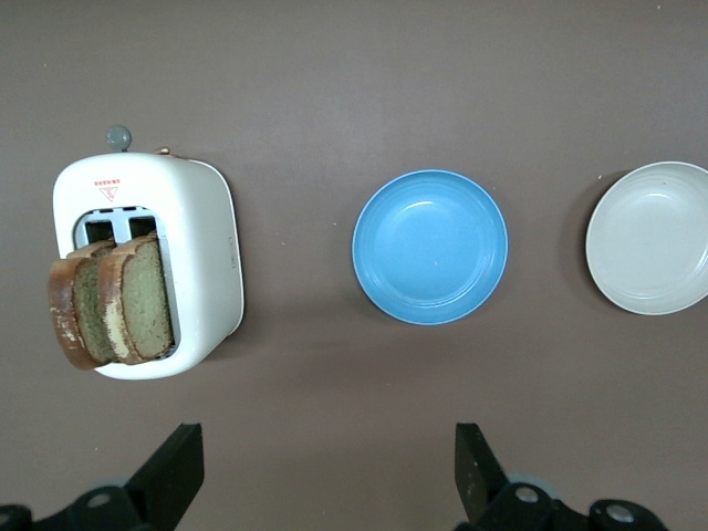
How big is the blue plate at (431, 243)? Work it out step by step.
Real size ≈ 19.9 cm
Opposite edges: (374, 302), (485, 192)
Size in the image = √((485 − 374)² + (302 − 192)²) = 156 px
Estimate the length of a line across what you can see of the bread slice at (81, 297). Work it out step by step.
Real size ≈ 10.3 cm
Opposite edges: (81, 249), (82, 369)
Size in the image = √((82 − 81)² + (369 − 249)²) = 120 px
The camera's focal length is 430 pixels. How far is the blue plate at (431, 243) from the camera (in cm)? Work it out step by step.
Depth = focal length × real size / size in the image = 430 × 19.9 / 156 = 54.9 cm
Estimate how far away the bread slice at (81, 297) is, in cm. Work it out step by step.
Depth = focal length × real size / size in the image = 430 × 10.3 / 120 = 36.9 cm
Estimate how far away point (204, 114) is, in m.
0.541
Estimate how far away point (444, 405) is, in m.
0.606
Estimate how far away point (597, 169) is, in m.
0.555
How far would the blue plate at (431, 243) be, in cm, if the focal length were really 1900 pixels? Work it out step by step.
Depth = focal length × real size / size in the image = 1900 × 19.9 / 156 = 242.4 cm
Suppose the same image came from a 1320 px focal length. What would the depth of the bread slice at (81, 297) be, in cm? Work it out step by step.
Depth = focal length × real size / size in the image = 1320 × 10.3 / 120 = 113.3 cm
